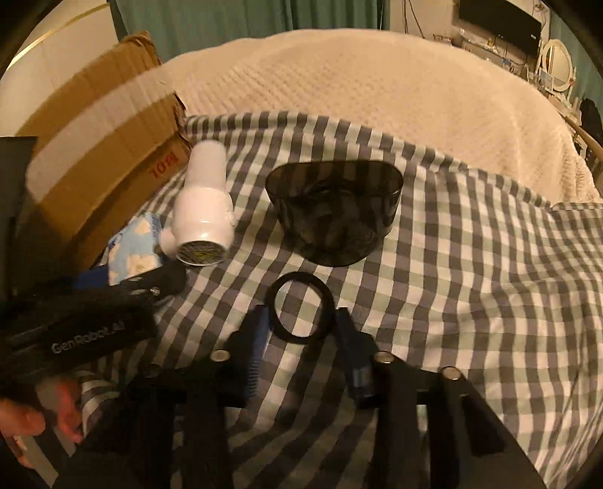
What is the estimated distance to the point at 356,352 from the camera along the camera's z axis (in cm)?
8.3

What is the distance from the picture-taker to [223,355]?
0.078 metres

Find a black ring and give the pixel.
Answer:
(300, 309)

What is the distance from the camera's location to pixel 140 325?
10.6 cm

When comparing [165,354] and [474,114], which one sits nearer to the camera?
[165,354]

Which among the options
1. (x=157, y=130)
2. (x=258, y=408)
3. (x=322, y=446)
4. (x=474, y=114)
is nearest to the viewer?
(x=322, y=446)

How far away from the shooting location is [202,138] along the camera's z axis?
21.1 centimetres

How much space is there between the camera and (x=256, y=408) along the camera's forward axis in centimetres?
9.7

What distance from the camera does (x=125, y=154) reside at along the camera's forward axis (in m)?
0.125

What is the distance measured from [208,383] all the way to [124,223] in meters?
0.163

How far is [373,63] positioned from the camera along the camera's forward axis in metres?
0.207

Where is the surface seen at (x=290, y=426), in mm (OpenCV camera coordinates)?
(-5, 90, 90)

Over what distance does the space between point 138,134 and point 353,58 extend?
250 mm

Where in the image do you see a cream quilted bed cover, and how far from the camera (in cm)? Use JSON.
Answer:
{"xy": [377, 86], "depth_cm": 19.7}

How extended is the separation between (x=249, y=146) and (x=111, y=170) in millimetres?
117

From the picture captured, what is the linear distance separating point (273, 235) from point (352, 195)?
64 mm

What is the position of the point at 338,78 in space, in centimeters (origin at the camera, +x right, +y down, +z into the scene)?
(4.0, -18.1, 20.5)

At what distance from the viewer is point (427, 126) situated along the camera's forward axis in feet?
0.589

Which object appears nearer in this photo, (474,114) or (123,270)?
(123,270)

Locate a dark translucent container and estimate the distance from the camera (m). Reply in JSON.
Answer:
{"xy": [334, 211], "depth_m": 0.119}
